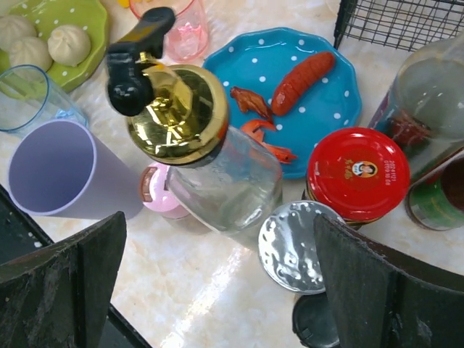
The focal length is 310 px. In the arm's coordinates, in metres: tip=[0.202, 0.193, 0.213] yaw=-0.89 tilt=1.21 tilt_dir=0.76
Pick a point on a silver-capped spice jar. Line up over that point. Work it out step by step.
Silver-capped spice jar: pixel (287, 248)
Going straight down, the gripper lands at: (230, 230)
Error right in the image ≈ 0.031 m
Error up in the image ≈ -0.009 m
Image right, in the arm's axes = (cos(yaw), sin(yaw)) = (cos(-0.89), sin(-0.89)) = (0.629, -0.777)
Image up, in the arm's axes = (-sin(yaw), cos(yaw)) = (0.777, 0.629)
Move = error right × image right + error up × image up = 0.031 × (0.629, -0.777) + (-0.009) × (0.777, 0.629) = (0.013, -0.030) m
New position = tip + move = (0.202, 0.193) + (0.013, -0.030) = (0.215, 0.163) m
Distance to move = √(0.013² + (-0.030)²) = 0.033 m
Lined up already (within 0.02 m)? 0.033 ≥ 0.02, so no
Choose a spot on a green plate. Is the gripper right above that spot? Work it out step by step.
Green plate: pixel (69, 76)
Going straight down, the gripper lands at: (230, 230)
Error right in the image ≈ -0.258 m
Error up in the image ≈ 0.247 m
Image right, in the arm's axes = (cos(yaw), sin(yaw)) = (cos(-0.89), sin(-0.89)) = (0.629, -0.777)
Image up, in the arm's axes = (-sin(yaw), cos(yaw)) = (0.777, 0.629)
Move = error right × image right + error up × image up = -0.258 × (0.629, -0.777) + 0.247 × (0.777, 0.629) = (0.030, 0.356) m
New position = tip + move = (0.202, 0.193) + (0.030, 0.356) = (0.232, 0.549) m
Distance to move = √(0.030² + 0.356²) = 0.357 m
Lined up (within 0.02 m)? 0.357 ≥ 0.02, so no
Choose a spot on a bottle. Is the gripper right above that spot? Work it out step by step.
Bottle: pixel (452, 97)
Going straight down, the gripper lands at: (230, 230)
Error right in the image ≈ 0.126 m
Error up in the image ≈ 0.069 m
Image right, in the arm's axes = (cos(yaw), sin(yaw)) = (cos(-0.89), sin(-0.89)) = (0.629, -0.777)
Image up, in the arm's axes = (-sin(yaw), cos(yaw)) = (0.777, 0.629)
Move = error right × image right + error up × image up = 0.126 × (0.629, -0.777) + 0.069 × (0.777, 0.629) = (0.133, -0.055) m
New position = tip + move = (0.202, 0.193) + (0.133, -0.055) = (0.335, 0.138) m
Distance to move = √(0.133² + (-0.055)²) = 0.144 m
Lined up (within 0.02 m)? 0.144 ≥ 0.02, so no
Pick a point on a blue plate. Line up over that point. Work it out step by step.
Blue plate: pixel (251, 64)
Going straight down, the gripper lands at: (230, 230)
Error right in the image ≈ 0.001 m
Error up in the image ≈ 0.232 m
Image right, in the arm's axes = (cos(yaw), sin(yaw)) = (cos(-0.89), sin(-0.89)) = (0.629, -0.777)
Image up, in the arm's axes = (-sin(yaw), cos(yaw)) = (0.777, 0.629)
Move = error right × image right + error up × image up = 0.001 × (0.629, -0.777) + 0.232 × (0.777, 0.629) = (0.181, 0.145) m
New position = tip + move = (0.202, 0.193) + (0.181, 0.145) = (0.383, 0.338) m
Distance to move = √(0.181² + 0.145²) = 0.232 m
Lined up already (within 0.02 m)? 0.232 ≥ 0.02, so no
